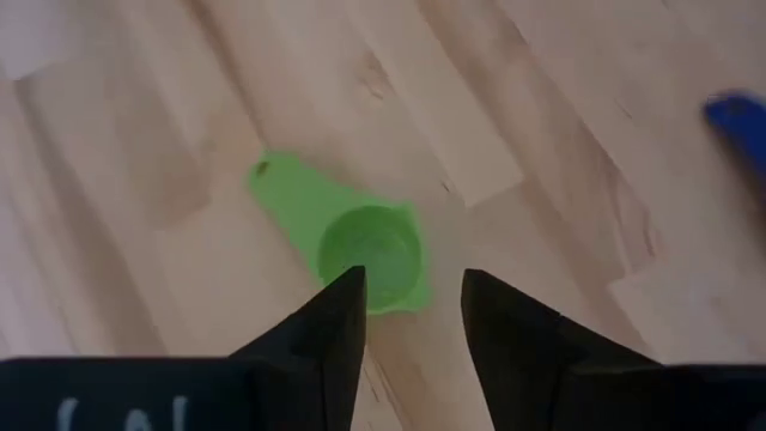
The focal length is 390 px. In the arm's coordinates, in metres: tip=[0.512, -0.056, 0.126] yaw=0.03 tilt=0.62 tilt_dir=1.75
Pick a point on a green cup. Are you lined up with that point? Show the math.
Green cup: pixel (350, 229)
Where the gripper would land, going straight down: (425, 304)
Error right in the picture ≈ -0.043 m
Error up in the picture ≈ 0.042 m
Picture right, in the arm's axes = (cos(yaw), sin(yaw)) = (cos(0.03), sin(0.03)) = (1.000, 0.030)
Picture up, in the arm's axes = (-sin(yaw), cos(yaw)) = (-0.030, 1.000)
Move = error right * picture right + error up * picture up = -0.043 * (1.000, 0.030) + 0.042 * (-0.030, 1.000) = (-0.044, 0.041) m
New position = tip + move = (0.512, -0.056) + (-0.044, 0.041) = (0.468, -0.015) m
Length of the move = sqrt((-0.044)^2 + 0.041^2) = 0.060 m
Lined up (within 0.02 m)? 0.060 >= 0.02, so no
